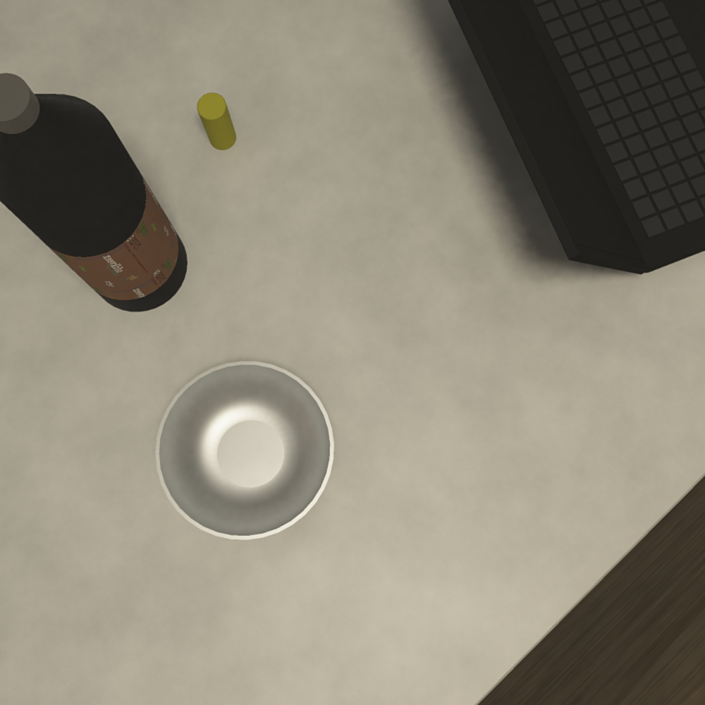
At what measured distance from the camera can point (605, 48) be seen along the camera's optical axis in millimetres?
846

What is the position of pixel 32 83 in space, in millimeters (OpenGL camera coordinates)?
(-303, 254, -863)

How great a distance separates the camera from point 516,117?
0.663 metres

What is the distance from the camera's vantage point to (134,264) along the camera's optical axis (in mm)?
706

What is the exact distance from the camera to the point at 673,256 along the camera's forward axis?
80.3cm

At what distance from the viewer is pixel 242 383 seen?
778 mm

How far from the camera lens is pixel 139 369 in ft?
2.633

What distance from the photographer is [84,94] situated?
86.0 cm

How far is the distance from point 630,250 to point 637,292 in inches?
2.04

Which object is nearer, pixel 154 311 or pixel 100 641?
pixel 100 641

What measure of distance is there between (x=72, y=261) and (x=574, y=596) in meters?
0.481

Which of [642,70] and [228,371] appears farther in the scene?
[642,70]

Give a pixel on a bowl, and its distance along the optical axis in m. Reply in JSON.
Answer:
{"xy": [244, 450], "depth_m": 0.782}

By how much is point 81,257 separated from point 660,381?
1.610 feet

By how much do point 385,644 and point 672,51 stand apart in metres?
0.590

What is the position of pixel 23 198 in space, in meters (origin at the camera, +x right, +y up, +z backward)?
(-0.207, 0.097, -0.575)

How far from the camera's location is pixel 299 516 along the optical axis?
2.398 feet
